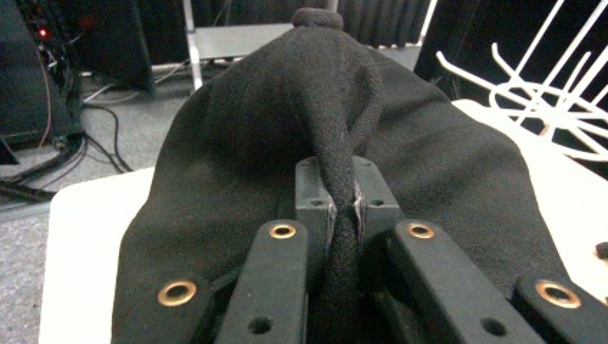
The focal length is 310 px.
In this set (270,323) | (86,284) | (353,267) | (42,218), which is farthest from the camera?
(42,218)

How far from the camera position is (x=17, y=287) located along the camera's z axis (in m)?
0.876

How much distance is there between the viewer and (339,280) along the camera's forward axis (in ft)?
0.256

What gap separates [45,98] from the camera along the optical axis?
1141mm

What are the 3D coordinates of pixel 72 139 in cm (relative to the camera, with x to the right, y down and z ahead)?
(-99.5, -13.7, 133.0)

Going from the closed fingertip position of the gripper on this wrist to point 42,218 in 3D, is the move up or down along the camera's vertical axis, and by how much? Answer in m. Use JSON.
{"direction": "down", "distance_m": 0.154}

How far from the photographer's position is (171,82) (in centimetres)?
179.2

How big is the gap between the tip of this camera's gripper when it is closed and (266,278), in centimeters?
5.8

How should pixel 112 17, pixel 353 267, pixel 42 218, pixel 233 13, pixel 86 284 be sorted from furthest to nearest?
pixel 233 13
pixel 112 17
pixel 42 218
pixel 86 284
pixel 353 267

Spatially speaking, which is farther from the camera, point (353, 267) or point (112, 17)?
point (112, 17)

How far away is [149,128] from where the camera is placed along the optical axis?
1.468m

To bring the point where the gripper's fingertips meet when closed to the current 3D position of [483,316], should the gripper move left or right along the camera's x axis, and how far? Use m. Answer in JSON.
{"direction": "right", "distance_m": 0.019}

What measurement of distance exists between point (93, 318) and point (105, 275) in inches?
1.74

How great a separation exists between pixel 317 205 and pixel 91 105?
6.047ft

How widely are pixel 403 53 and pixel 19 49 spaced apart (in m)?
2.200

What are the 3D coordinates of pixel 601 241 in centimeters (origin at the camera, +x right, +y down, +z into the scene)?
(39.5, 9.3, 40.8)

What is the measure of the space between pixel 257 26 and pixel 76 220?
142.3 centimetres

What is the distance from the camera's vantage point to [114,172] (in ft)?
4.029

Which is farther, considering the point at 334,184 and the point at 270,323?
the point at 334,184

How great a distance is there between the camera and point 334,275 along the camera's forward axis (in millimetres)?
78

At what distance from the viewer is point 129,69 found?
1.474 metres

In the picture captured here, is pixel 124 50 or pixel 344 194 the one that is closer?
pixel 344 194

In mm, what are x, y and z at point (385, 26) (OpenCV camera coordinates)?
(590, -1038, 2212)

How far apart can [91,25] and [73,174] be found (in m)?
0.742

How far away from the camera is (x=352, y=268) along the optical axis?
0.259 ft

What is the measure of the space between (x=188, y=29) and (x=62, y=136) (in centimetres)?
69.6

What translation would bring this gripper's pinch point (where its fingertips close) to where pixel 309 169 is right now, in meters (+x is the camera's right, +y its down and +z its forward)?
(-0.009, -0.007, -0.014)
